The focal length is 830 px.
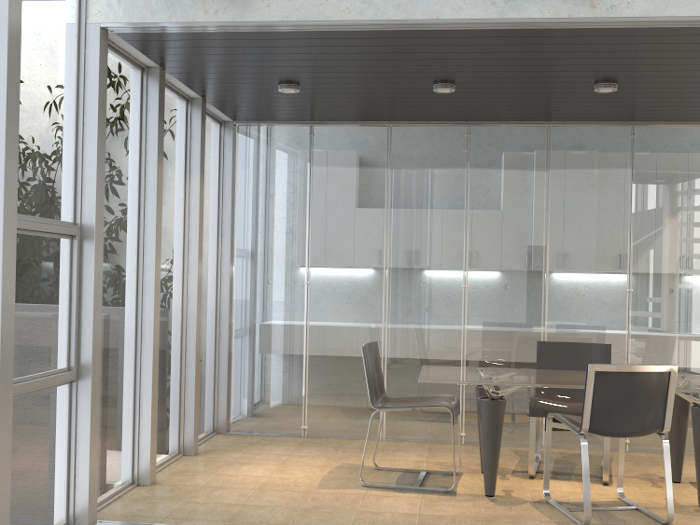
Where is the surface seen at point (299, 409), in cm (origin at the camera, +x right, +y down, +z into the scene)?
(-43, 126, 705)

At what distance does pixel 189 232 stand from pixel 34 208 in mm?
2263

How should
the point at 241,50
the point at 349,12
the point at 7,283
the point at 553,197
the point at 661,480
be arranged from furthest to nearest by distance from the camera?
the point at 553,197
the point at 661,480
the point at 241,50
the point at 349,12
the point at 7,283

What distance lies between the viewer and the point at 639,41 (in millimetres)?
4521

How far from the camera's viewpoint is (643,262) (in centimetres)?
674

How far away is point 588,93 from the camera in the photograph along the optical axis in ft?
19.0

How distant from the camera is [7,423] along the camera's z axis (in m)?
3.58

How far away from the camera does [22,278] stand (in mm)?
3925

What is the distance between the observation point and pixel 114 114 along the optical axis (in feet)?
16.2

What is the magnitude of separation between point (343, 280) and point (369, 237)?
428 millimetres

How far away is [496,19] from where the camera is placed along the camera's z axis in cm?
421

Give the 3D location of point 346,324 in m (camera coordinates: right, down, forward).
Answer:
(-0.03, 0.53, 7.04)

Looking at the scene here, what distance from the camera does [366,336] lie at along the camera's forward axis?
7.03 meters

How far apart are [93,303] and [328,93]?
2.44 metres

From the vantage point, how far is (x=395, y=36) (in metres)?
4.55

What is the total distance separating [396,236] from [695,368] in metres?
2.68

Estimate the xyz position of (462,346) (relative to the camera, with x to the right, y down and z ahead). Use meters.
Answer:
(0.94, 0.70, 6.89)

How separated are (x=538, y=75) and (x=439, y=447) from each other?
3.11m

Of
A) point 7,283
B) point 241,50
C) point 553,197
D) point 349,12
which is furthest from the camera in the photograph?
point 553,197

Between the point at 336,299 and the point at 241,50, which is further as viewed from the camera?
the point at 336,299

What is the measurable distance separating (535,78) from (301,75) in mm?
1522

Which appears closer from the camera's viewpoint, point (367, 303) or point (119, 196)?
point (119, 196)

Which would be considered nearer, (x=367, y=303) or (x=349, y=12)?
(x=349, y=12)
